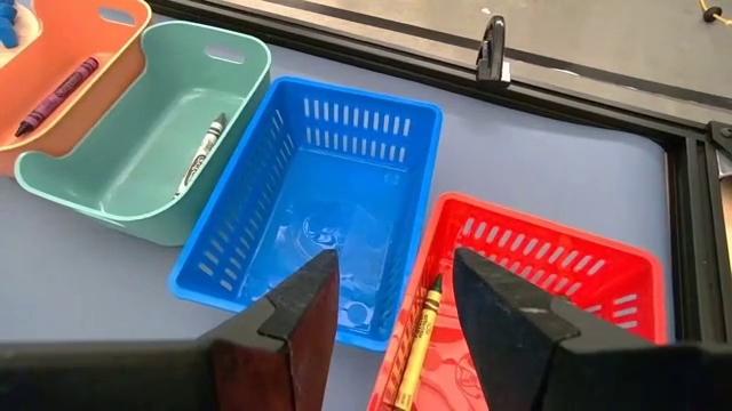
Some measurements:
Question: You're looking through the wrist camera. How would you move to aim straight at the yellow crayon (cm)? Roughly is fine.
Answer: Right by 1 centimetre / down by 10 centimetres.

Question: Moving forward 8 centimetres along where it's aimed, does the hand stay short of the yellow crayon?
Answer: No.

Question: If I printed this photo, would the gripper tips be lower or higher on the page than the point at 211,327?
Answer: The gripper tips are higher in the photo.

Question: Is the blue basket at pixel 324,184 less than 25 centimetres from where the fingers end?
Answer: Yes.

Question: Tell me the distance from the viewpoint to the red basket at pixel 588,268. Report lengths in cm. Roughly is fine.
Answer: 20 centimetres.

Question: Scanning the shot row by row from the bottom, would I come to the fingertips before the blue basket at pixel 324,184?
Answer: Yes.

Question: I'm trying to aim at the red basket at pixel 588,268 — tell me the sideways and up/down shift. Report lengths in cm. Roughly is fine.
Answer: Right by 11 centimetres / down by 5 centimetres.

